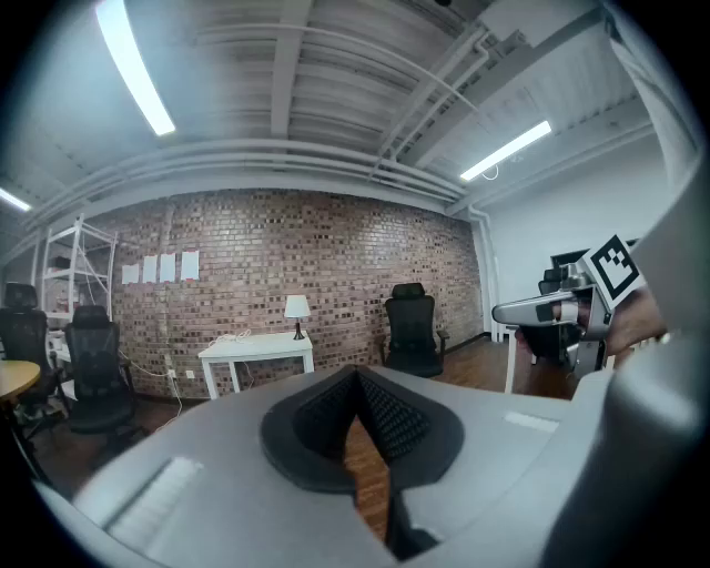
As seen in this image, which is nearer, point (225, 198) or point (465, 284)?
point (225, 198)

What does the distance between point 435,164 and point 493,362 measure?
2993mm

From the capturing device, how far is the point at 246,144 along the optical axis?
44.68 inches

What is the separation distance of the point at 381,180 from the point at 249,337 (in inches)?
93.62

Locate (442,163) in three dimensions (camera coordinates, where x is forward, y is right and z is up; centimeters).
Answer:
(208.0, 137.5, 187.3)

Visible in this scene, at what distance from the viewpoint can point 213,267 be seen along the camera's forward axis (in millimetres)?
1407

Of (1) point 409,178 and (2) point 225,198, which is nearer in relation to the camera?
(2) point 225,198

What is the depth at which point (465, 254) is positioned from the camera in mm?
2804

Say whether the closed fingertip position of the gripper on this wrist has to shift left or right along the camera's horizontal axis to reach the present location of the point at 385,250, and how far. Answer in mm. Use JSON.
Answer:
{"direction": "right", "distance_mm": 411}

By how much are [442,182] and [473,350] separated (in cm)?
266.3

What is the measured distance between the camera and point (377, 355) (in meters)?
1.950

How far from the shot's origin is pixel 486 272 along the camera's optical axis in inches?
111.41

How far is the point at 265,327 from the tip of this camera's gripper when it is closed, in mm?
1741

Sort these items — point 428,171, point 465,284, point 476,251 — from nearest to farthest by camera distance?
point 428,171 → point 465,284 → point 476,251

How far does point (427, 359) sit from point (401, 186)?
7.097ft

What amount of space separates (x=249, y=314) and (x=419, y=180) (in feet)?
8.894

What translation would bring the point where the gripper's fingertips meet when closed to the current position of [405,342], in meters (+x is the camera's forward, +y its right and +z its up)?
(1.540, 0.535, -0.560)

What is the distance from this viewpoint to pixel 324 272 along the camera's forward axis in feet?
5.984

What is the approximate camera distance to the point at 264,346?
111.4cm

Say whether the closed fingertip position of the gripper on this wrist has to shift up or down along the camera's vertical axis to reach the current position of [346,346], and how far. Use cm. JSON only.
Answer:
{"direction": "down", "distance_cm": 66.4}

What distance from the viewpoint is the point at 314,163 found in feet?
5.077

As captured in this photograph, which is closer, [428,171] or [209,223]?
[209,223]

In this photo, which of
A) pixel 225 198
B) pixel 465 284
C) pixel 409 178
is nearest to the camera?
pixel 225 198

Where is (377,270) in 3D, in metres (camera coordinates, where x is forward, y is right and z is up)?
(2.066, 0.303, 0.172)

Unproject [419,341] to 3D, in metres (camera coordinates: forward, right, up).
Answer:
(1.604, 0.684, -0.593)

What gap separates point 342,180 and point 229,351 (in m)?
2.259

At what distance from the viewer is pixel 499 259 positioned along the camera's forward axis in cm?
237.0
